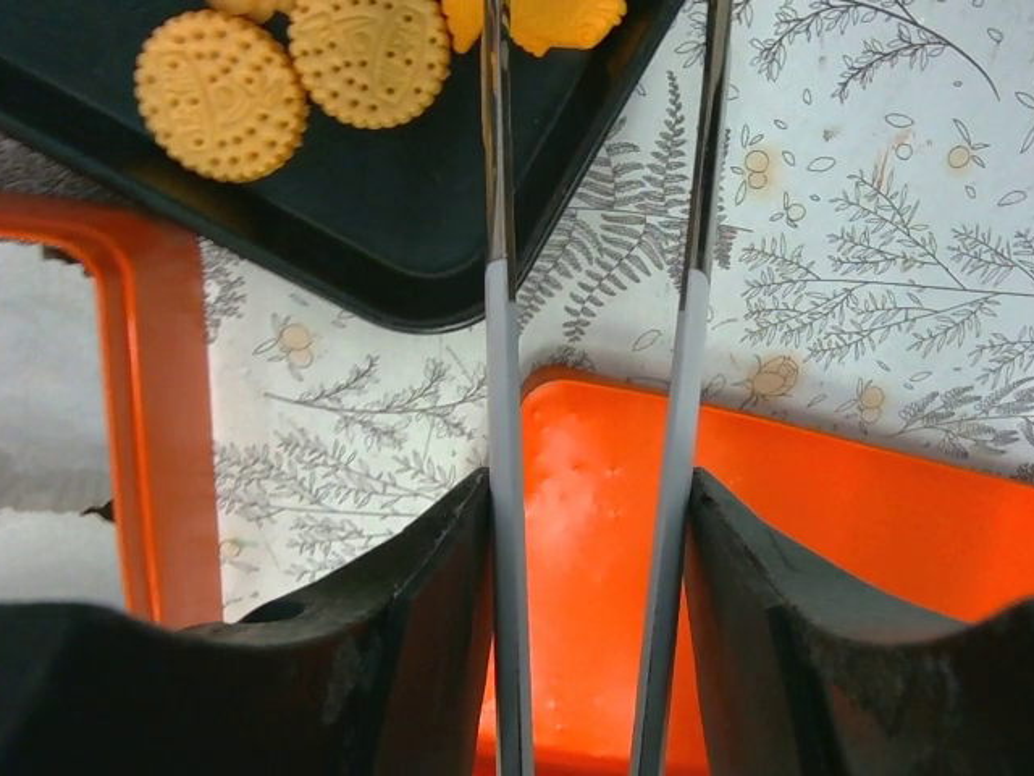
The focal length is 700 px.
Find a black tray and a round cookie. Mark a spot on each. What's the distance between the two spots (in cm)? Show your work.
Black tray: at (362, 222), depth ≈ 24.0 cm
Round cookie: at (218, 89), depth ≈ 21.1 cm
Offset across the image ≈ 4.8 cm
Depth offset = 24.0 - 21.1 = 2.9 cm
Total distance = √(offset across the image² + depth offset²) = √(4.8² + 2.9²) = 5.6 cm
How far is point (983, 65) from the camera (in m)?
0.249
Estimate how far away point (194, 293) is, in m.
0.234
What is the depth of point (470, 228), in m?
0.245
